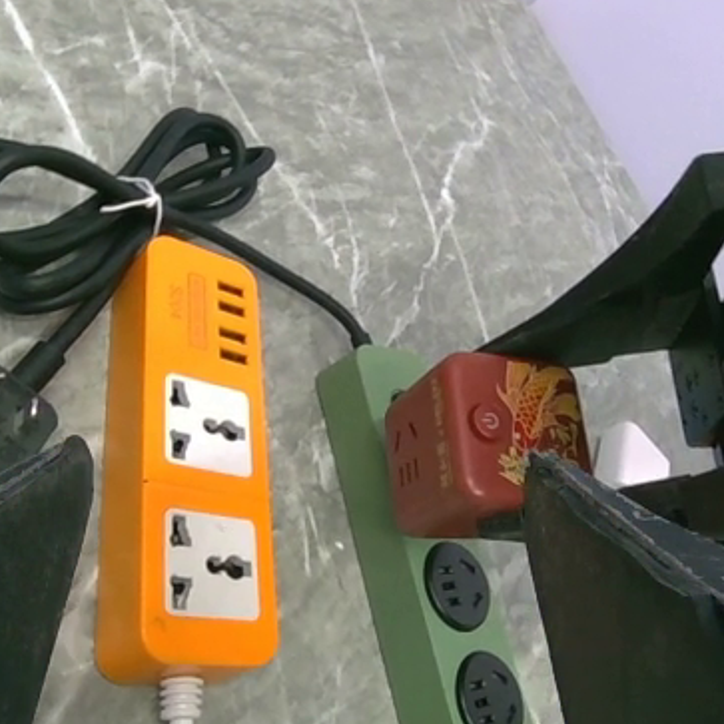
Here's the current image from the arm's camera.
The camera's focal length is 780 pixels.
Query: If crop_x is updated from the red plug's center x to the orange power strip seen at (188, 563)'s center x, does the crop move toward the left or right?
Result: left
Query: Suppose the picture is reflected across a vertical line. Would the orange power strip seen at (188, 563) then sit to the right or left of the green strip seen at (423, 653)?
Result: right
Query: From the camera's view, which way, left or right, would the red plug need to slide to meet the gripper?
Result: left
